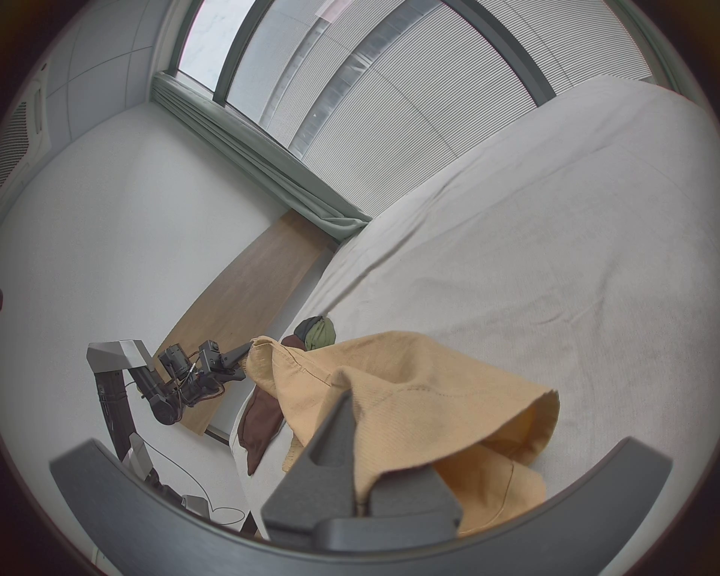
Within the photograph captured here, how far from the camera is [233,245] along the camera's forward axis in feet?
3.48

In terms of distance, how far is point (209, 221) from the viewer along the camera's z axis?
1.00 m

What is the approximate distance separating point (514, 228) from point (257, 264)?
119.0 cm

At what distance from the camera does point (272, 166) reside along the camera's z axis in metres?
1.11

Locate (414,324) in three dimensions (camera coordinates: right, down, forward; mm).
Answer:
(92, 62, 321)

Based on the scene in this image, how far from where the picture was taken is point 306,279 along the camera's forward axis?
129.3cm

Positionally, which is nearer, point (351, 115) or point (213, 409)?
point (213, 409)

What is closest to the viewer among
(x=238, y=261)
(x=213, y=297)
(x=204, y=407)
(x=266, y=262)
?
(x=204, y=407)

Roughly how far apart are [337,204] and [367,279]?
834 mm

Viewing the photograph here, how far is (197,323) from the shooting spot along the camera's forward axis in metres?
0.77

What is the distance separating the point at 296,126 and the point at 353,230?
0.81 m

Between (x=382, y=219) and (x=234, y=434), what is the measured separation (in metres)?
1.29

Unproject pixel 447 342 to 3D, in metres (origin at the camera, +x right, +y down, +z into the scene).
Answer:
(0.118, 0.074, 0.246)

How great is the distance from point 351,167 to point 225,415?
1554 millimetres

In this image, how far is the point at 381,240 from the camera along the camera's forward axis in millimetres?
796

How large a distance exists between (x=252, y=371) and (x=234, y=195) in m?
1.40

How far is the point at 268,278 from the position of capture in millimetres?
1087

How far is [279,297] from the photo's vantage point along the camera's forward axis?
108.8 cm

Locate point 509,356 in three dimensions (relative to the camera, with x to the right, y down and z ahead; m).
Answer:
(0.157, 0.072, 0.167)

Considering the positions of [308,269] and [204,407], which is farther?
[308,269]

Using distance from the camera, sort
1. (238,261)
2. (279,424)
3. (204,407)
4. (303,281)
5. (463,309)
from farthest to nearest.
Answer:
1. (303,281)
2. (238,261)
3. (204,407)
4. (279,424)
5. (463,309)

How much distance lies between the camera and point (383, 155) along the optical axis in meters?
1.00
